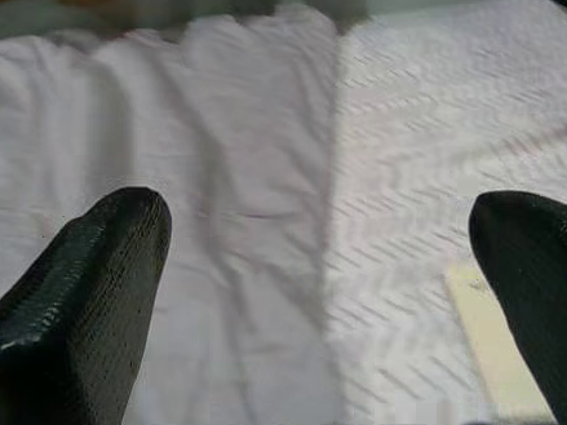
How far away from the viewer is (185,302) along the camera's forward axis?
1.341 feet

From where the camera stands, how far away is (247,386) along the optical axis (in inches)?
14.66

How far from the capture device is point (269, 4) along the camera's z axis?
3.042 feet

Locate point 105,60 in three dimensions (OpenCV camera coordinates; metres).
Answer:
(-0.290, -0.248, 0.836)

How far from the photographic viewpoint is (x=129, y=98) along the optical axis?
2.431 ft

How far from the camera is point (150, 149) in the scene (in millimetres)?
640

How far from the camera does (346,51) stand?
856mm

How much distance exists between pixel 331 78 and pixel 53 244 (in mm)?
706

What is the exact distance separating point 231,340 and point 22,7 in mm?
823

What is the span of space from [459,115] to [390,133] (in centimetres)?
9.7

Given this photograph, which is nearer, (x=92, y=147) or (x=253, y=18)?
(x=92, y=147)

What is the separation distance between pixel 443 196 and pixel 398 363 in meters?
0.212

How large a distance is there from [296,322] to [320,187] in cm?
18.1

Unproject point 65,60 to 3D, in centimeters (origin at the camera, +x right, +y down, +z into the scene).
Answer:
(-36.1, -25.2, 85.0)

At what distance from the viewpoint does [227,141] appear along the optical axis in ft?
2.088

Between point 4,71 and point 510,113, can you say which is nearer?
point 510,113

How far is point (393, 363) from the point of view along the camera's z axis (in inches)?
16.21

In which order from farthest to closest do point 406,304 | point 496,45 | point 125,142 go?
1. point 496,45
2. point 125,142
3. point 406,304

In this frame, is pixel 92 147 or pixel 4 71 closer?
pixel 92 147

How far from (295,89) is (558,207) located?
2.181ft

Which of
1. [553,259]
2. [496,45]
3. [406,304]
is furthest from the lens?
[496,45]

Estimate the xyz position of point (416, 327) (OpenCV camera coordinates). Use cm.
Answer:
(10.9, 9.4, 43.5)

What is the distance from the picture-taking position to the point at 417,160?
61.0 centimetres
